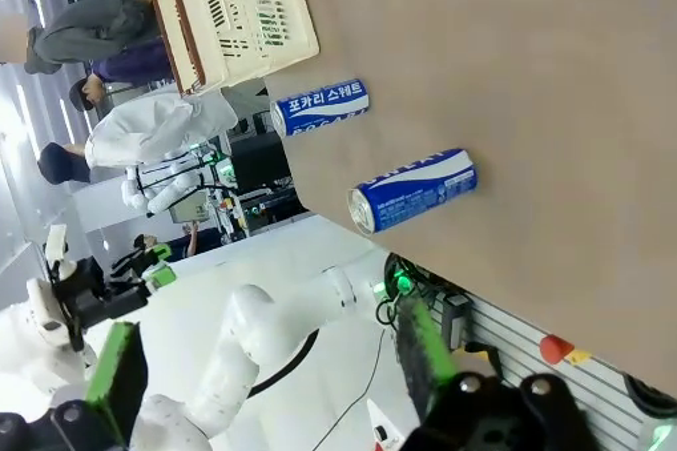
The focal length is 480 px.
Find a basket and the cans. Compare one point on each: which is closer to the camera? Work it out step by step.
Basket: pixel (238, 9), depth ≈ 71.6 cm
Cans: pixel (319, 107), depth ≈ 64.2 cm
Compare the depths: 64.2 < 71.6
Answer: cans
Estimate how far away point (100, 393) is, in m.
0.10
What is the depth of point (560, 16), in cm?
30.1
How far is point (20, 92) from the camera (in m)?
4.44
